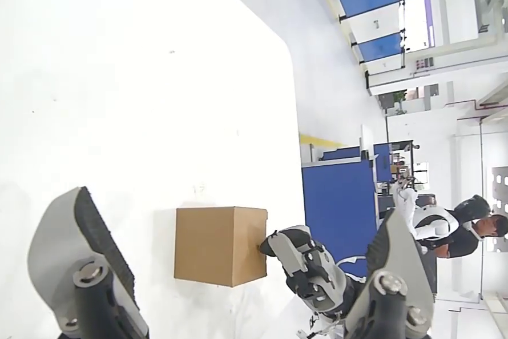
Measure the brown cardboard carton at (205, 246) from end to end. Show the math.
Physical span: about 9.3 cm
Opposite edges: (175, 246), (257, 247)
Span in pixels = sqrt((257 - 175)^2 + (247 - 246)^2) = 82 px
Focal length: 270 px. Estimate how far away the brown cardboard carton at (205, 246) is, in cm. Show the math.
Distance from the camera = focal length * physical span / span in pixels = 270 * 9.3 / 82 = 30.6 cm
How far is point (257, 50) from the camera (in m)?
0.51
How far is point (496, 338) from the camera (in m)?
4.83
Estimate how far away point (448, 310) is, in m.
5.29
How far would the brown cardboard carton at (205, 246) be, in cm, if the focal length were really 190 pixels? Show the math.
Distance from the camera = focal length * physical span / span in pixels = 190 * 9.3 / 82 = 21.5 cm
